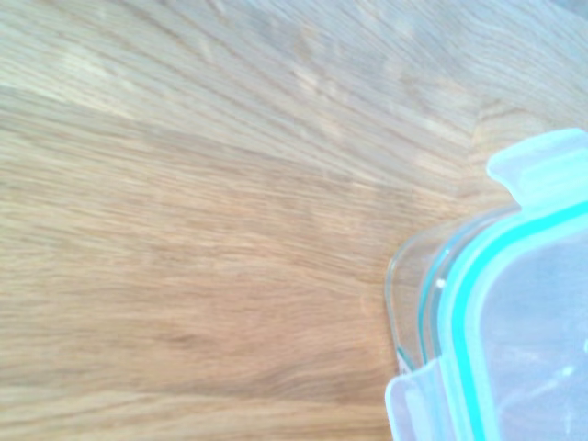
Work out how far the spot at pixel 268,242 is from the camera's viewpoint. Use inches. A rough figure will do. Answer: 9 inches.
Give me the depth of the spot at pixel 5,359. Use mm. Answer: 187 millimetres.
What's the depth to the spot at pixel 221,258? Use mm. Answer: 212 millimetres.
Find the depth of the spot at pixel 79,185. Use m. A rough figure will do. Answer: 0.19 metres.
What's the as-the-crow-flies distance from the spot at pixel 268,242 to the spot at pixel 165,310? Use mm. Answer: 47 millimetres.
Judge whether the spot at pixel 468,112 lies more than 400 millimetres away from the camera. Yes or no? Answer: No.
